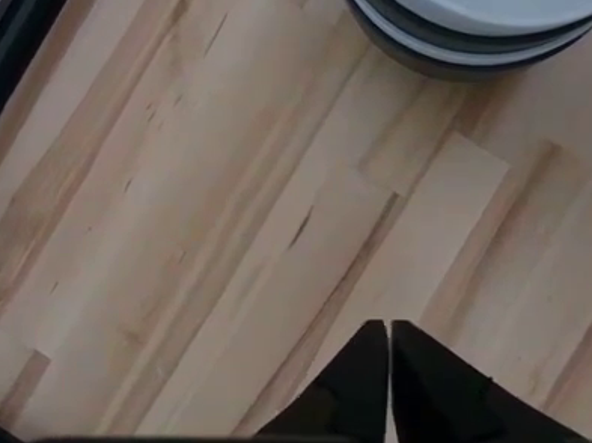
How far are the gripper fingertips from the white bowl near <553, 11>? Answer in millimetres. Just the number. 164
